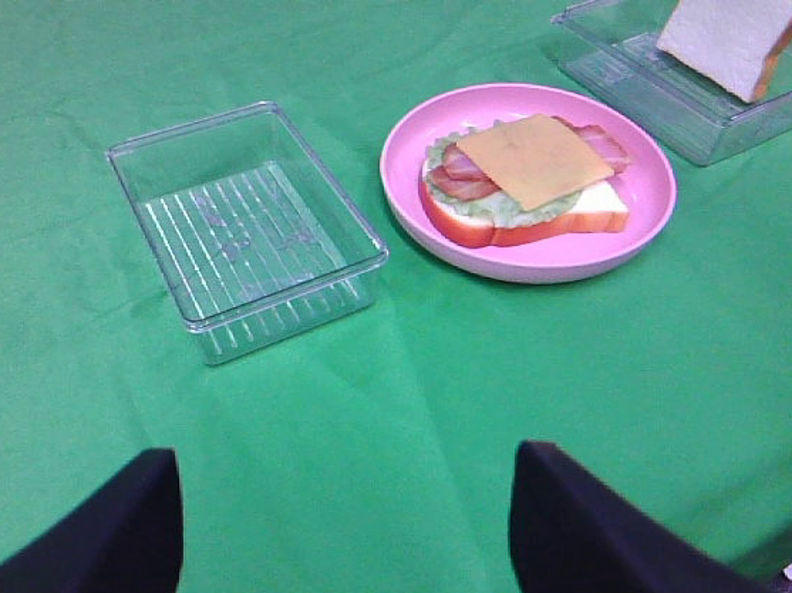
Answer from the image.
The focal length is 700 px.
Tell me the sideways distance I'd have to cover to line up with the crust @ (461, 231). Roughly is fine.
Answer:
That's 0.09 m right.
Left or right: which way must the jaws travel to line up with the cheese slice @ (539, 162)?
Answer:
Confirmed: right.
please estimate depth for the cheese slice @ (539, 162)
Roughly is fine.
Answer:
I'd estimate 0.52 m.
